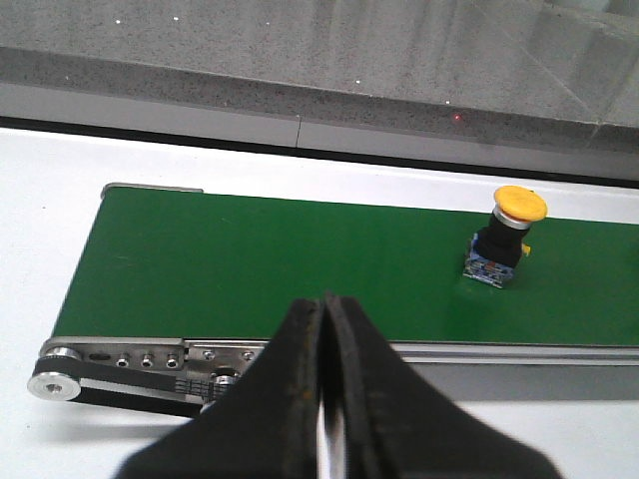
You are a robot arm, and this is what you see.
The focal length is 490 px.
In this photo, of the spot at pixel (162, 205) and the spot at pixel (384, 393), the one closer to the camera is the spot at pixel (384, 393).
The depth of the spot at pixel (63, 91) is 54 cm.
Along the camera's viewing axis, the spot at pixel (261, 256) is 37 cm out.
Between the spot at pixel (421, 442) and the spot at pixel (500, 133), the one closer to the camera is the spot at pixel (421, 442).
The distance from the camera to the spot at pixel (400, 90) comes out to 59 cm.
